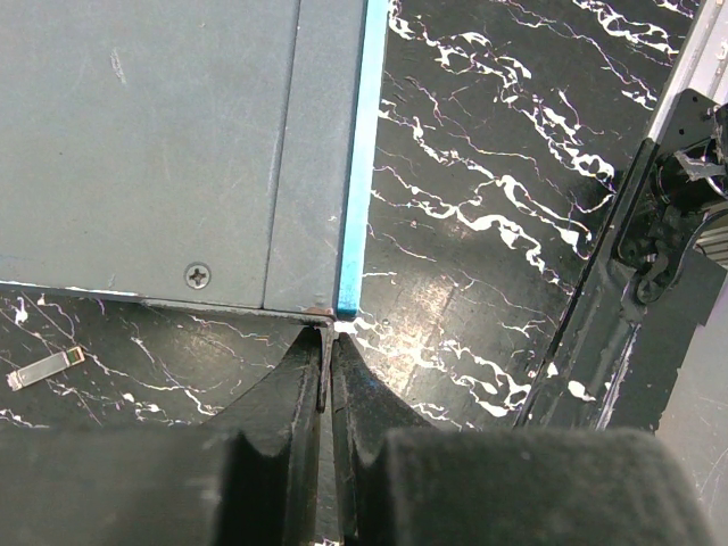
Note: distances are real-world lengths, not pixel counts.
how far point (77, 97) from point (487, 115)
43.3 cm.

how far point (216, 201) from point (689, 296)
52.6 cm.

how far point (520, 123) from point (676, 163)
14.5 cm.

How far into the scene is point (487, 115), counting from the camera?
48.0 cm.

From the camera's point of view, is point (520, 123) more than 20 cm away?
Yes.

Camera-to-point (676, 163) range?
47.1 cm.

